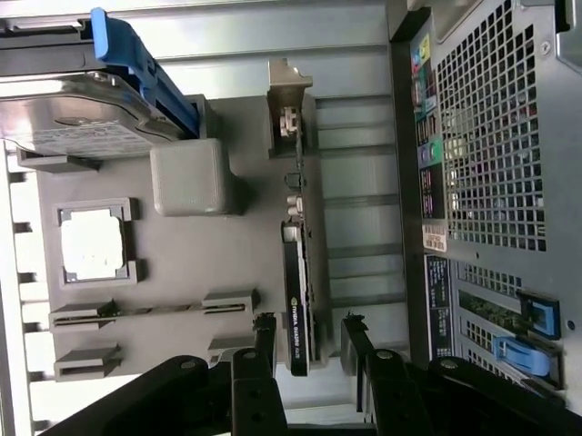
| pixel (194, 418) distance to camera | 0.094 m. |
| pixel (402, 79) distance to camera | 0.264 m. |
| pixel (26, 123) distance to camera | 0.163 m. |
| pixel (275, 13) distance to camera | 0.276 m. |
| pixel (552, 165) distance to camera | 0.135 m. |
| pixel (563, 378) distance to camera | 0.138 m. |
